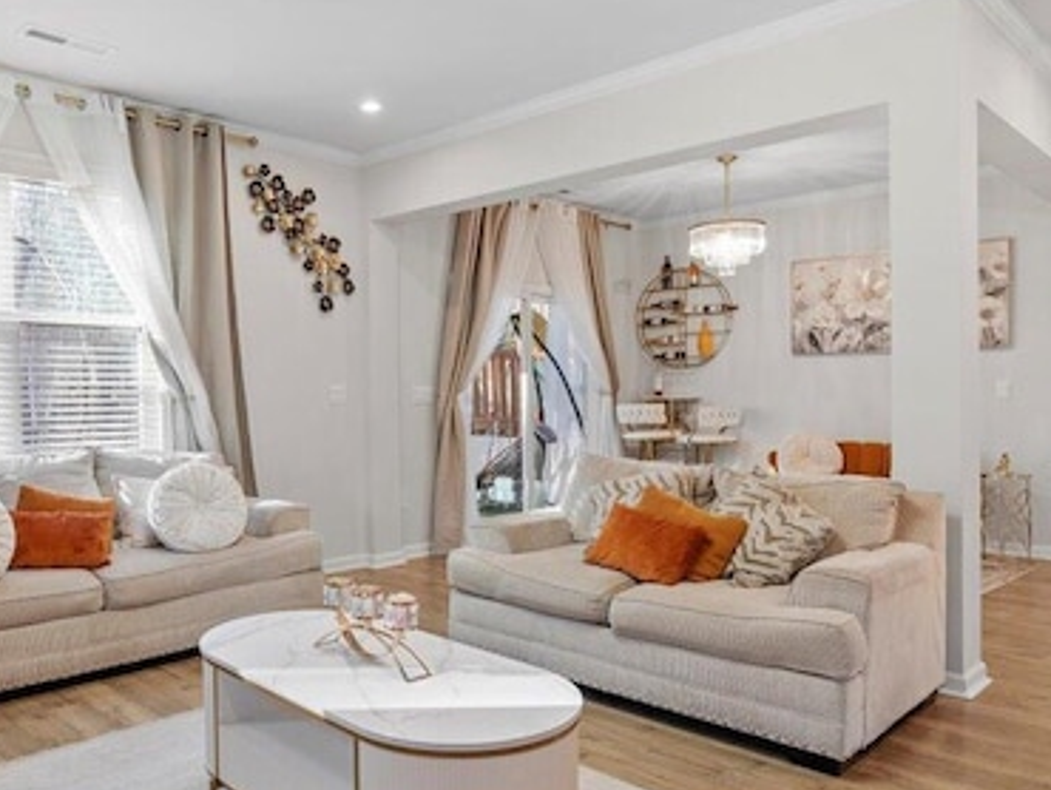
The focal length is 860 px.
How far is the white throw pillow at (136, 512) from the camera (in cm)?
418.4
